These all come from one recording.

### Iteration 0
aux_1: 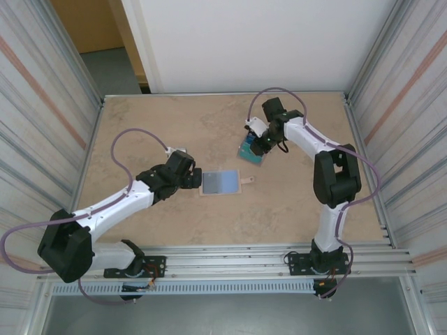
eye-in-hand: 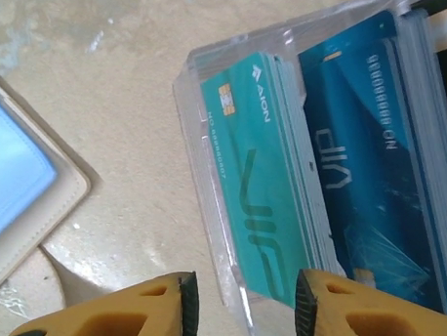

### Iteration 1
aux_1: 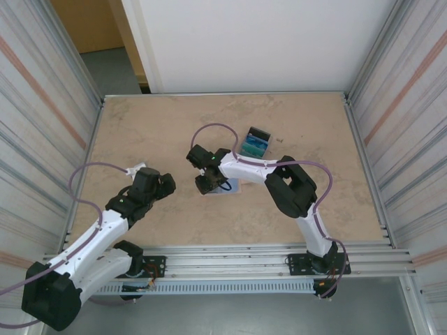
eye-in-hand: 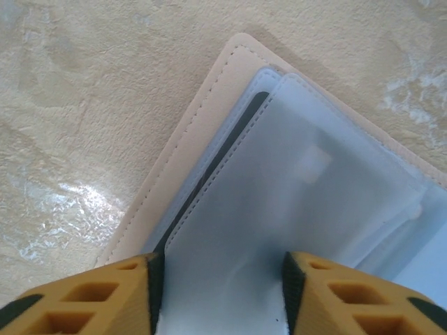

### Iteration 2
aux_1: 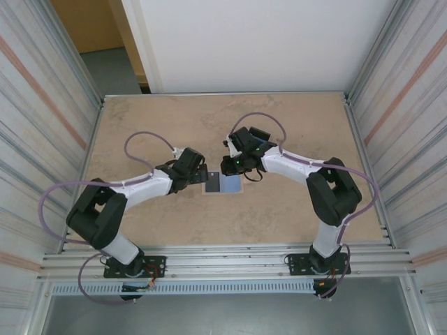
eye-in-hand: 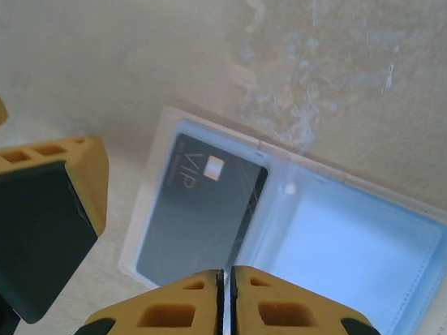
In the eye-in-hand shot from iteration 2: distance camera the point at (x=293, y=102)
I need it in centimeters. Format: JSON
{"estimate_cm": 15.5}

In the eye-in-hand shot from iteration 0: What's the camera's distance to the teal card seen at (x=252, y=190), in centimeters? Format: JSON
{"estimate_cm": 13.7}

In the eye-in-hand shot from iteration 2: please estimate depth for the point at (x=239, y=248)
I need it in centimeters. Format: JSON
{"estimate_cm": 16.6}

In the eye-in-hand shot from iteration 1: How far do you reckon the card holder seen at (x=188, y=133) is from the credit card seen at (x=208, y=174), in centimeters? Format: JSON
{"estimate_cm": 1.6}

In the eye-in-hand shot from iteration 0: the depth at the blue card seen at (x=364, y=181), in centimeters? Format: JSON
{"estimate_cm": 11.7}

